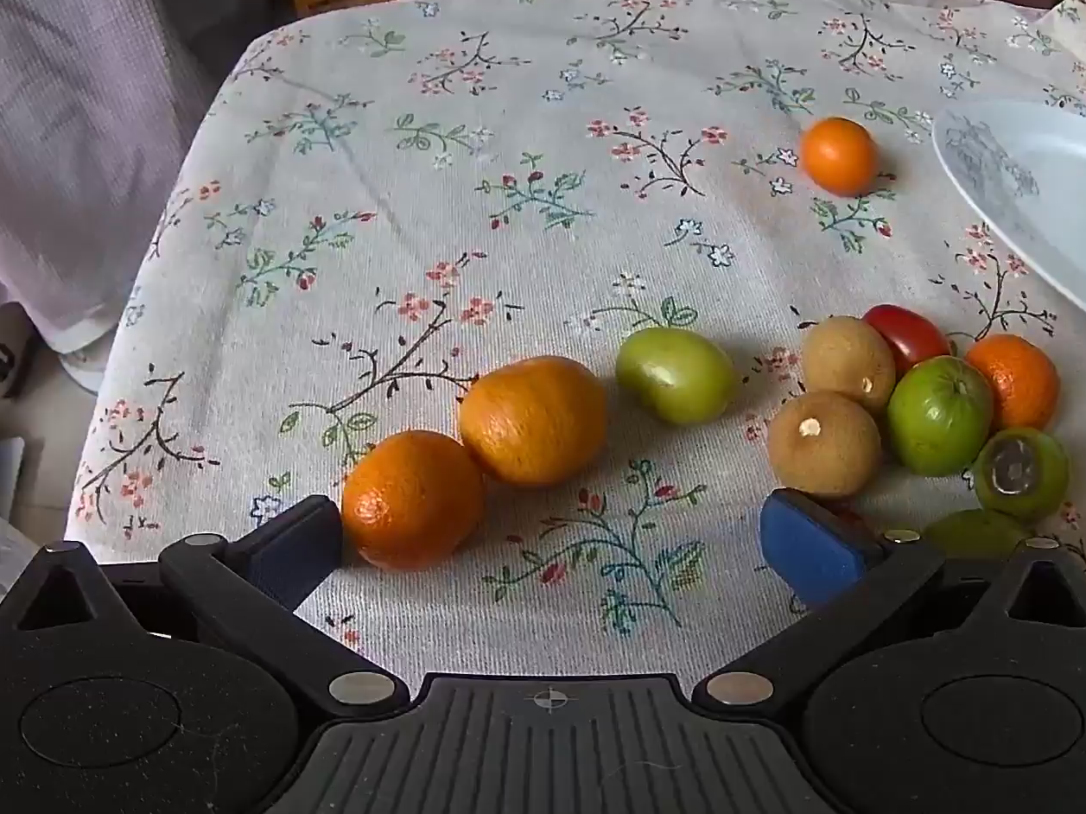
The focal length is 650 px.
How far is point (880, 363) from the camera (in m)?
0.152
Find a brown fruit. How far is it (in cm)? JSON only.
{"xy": [822, 440], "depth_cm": 13.9}
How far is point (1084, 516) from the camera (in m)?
0.139
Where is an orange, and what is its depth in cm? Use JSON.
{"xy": [414, 494], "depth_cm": 13.0}
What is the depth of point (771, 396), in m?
0.172
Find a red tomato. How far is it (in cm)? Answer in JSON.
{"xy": [908, 334], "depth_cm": 16.3}
